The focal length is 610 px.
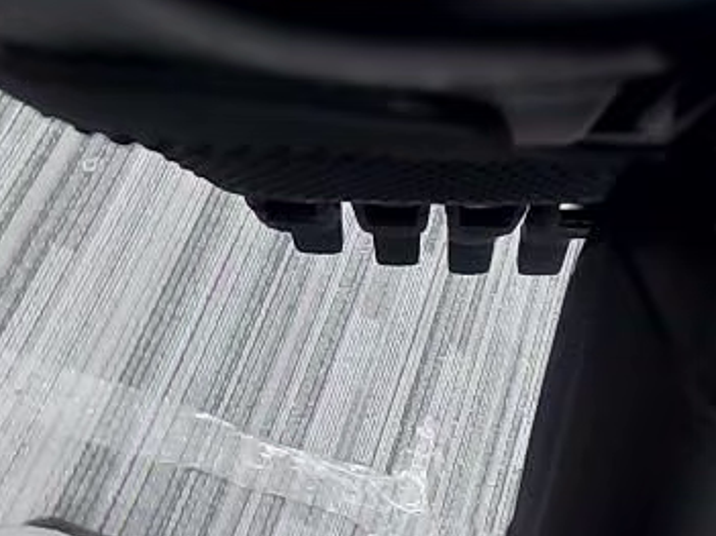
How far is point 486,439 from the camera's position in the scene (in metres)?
0.630

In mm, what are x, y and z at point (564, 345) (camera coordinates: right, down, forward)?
(21, 8, 58)

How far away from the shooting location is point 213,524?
0.560 metres

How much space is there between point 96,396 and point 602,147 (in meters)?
0.601

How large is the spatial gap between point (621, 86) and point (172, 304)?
1.985 feet

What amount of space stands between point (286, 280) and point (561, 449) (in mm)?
601

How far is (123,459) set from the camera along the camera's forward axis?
566 millimetres

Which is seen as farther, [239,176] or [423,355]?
[423,355]

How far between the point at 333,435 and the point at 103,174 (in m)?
0.338

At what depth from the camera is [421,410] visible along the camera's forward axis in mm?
628

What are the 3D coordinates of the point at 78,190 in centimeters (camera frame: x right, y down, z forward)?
(-26.1, -7.0, 63.7)

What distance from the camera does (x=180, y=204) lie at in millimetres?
652

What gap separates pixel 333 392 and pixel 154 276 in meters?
0.205

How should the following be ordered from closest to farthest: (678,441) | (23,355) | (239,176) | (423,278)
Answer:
(678,441)
(239,176)
(23,355)
(423,278)

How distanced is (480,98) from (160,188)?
0.641m

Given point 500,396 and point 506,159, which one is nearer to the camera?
point 506,159

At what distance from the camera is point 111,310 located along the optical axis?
60.5 cm

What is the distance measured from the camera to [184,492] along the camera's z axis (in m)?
0.566

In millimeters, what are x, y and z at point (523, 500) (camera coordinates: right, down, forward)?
(19, 26, 65)

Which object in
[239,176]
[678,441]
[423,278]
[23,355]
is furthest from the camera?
[423,278]

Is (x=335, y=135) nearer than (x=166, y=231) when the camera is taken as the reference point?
Yes

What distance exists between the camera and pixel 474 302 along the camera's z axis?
0.680 metres

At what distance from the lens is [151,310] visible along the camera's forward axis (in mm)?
612
